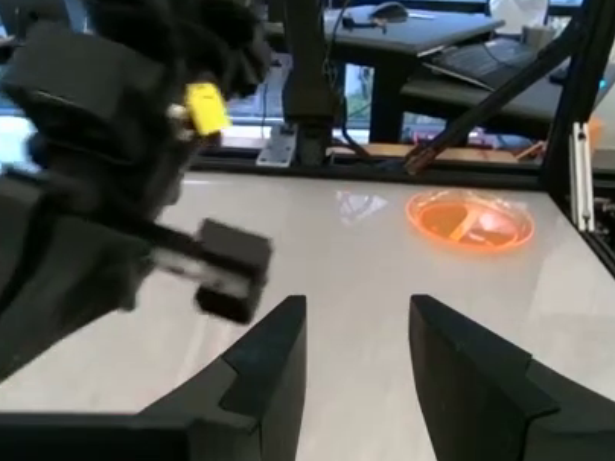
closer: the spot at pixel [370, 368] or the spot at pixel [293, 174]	the spot at pixel [370, 368]
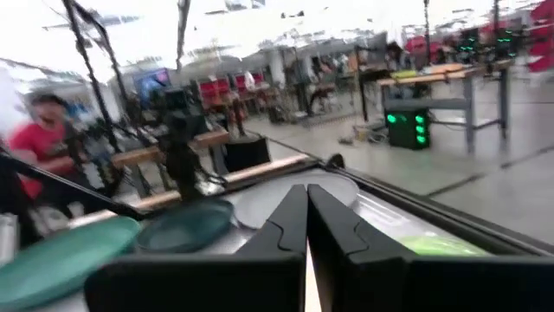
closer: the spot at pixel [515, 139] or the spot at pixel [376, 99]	the spot at pixel [515, 139]
